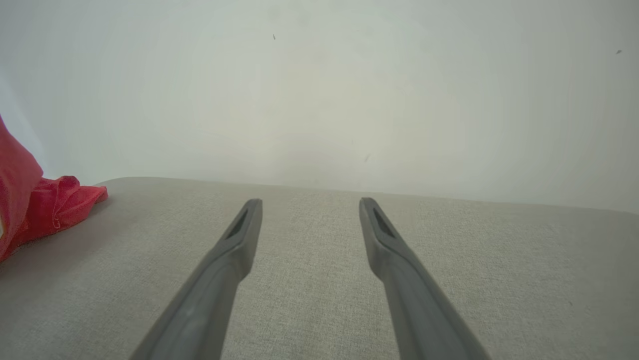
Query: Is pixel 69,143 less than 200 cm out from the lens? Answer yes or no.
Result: yes
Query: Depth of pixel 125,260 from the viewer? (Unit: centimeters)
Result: About 27.4 cm.
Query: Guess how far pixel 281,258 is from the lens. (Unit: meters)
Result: 0.264 m or so.
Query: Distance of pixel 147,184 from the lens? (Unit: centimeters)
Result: Somewhere near 48.0 cm.
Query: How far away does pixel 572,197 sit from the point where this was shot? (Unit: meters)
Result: 0.434 m.
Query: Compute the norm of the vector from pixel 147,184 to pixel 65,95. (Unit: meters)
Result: They're about 0.531 m apart.
